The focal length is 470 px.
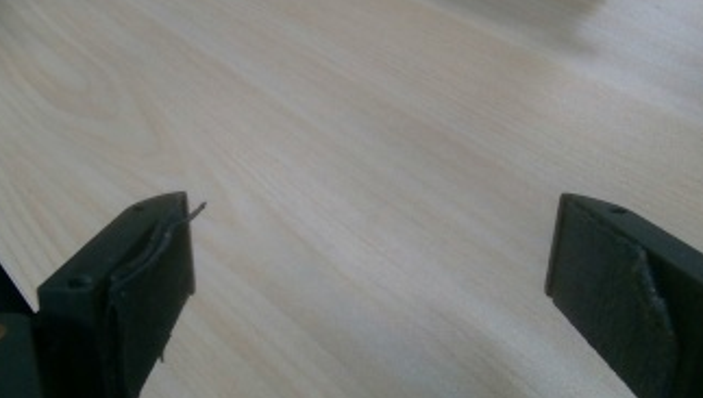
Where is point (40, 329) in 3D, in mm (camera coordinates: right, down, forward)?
(-42, 18, 62)

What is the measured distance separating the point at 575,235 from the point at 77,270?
0.09m

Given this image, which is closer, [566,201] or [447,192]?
[566,201]

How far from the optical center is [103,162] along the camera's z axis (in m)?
0.17

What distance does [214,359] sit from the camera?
5.10 inches

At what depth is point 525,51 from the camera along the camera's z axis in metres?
0.18

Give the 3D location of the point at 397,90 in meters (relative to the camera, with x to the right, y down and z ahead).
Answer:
(0.017, -0.041, 0.178)

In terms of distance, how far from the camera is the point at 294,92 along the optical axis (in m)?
0.18

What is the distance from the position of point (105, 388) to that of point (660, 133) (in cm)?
17.4

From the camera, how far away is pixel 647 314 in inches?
2.93

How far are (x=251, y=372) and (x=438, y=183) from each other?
0.08 meters

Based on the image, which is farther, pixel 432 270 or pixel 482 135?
pixel 482 135

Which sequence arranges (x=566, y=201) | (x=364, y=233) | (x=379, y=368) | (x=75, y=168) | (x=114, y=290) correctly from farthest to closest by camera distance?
(x=75, y=168) → (x=364, y=233) → (x=379, y=368) → (x=566, y=201) → (x=114, y=290)

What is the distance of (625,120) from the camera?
0.17 meters

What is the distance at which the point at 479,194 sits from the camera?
0.15 metres

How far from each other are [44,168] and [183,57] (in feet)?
0.23

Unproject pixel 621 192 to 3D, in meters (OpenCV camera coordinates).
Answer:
(0.083, -0.002, 0.151)

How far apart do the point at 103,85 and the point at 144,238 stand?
0.467ft

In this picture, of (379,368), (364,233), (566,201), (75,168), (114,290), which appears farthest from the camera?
(75,168)

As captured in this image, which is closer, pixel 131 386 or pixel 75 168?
pixel 131 386

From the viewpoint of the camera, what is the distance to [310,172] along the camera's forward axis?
0.525 ft

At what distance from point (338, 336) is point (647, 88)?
13.9cm

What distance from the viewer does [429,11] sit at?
201mm
